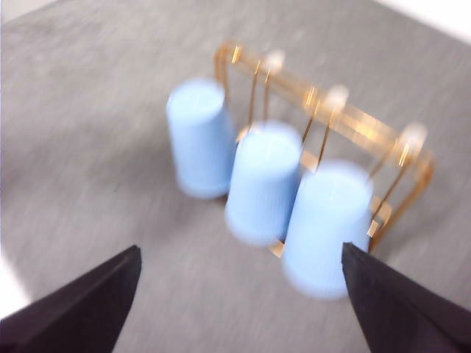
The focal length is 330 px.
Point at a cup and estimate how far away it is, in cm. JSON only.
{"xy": [202, 132], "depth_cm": 30.7}
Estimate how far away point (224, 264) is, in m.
0.38
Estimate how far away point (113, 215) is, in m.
0.42
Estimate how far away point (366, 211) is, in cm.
25.8
